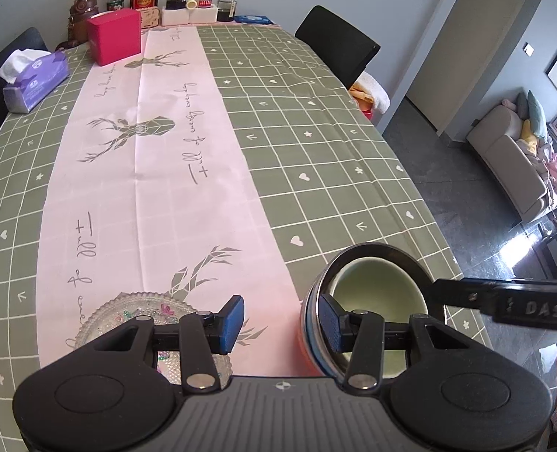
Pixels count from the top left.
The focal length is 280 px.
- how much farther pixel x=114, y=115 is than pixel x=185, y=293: 0.12m.
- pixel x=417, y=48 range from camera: 1.09m.
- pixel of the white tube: Not in this picture.
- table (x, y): x=318, y=144
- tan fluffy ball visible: NO.
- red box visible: YES.
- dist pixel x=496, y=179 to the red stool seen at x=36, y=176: Not in the image.
